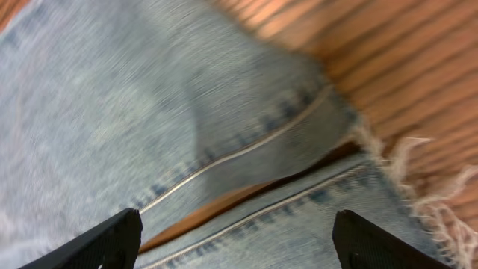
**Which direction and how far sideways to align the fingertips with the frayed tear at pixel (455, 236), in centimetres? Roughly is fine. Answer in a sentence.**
I need to move sideways to line up with the frayed tear at pixel (455, 236), and the move is 12 cm to the right.

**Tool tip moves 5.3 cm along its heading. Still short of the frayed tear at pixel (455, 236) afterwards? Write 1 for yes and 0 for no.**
0

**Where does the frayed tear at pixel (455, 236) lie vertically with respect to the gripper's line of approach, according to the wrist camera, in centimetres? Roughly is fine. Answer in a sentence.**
The up/down offset of the frayed tear at pixel (455, 236) from the tool axis, in the gripper's own frame, is 3 cm down.

